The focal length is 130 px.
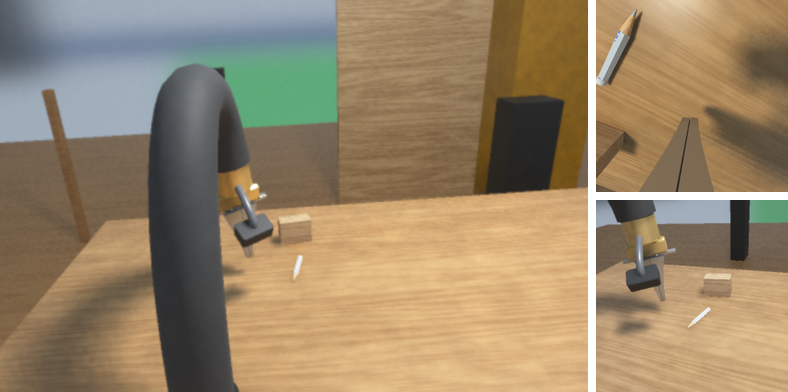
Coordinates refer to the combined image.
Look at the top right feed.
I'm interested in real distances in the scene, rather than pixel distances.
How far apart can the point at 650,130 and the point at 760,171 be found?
6.56 inches

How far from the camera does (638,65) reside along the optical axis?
133 mm

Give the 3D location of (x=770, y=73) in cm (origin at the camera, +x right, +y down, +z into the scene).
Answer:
(7.1, -2.0, 10.8)

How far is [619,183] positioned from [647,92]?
242 mm

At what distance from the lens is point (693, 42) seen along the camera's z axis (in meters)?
0.11

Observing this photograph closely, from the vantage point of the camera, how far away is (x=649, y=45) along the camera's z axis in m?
0.12

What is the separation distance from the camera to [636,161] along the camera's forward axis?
222mm

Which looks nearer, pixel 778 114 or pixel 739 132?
pixel 778 114

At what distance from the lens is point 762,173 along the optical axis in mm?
176

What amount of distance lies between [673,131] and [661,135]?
0.02 meters

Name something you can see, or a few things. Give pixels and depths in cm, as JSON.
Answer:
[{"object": "pencil", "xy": [616, 50], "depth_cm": 12.0}]

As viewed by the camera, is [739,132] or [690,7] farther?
[739,132]

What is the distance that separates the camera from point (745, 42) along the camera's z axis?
101 mm

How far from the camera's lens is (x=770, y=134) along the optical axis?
14.0 cm

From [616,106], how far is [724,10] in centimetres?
16.0

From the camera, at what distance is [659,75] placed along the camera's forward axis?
0.13m

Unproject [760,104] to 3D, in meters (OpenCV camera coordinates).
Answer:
(0.071, 0.008, 0.124)
